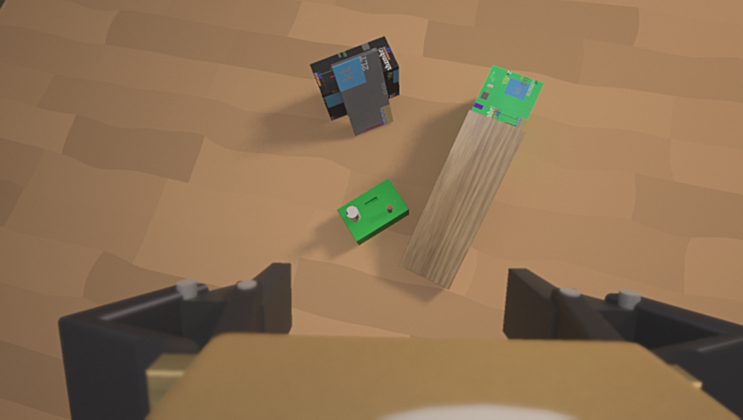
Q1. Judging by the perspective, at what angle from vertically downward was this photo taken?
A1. 16°

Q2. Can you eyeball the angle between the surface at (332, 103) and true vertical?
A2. 0°

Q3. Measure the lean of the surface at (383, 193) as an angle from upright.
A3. 90°

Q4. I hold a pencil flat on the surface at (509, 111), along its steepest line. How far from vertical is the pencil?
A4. 90°

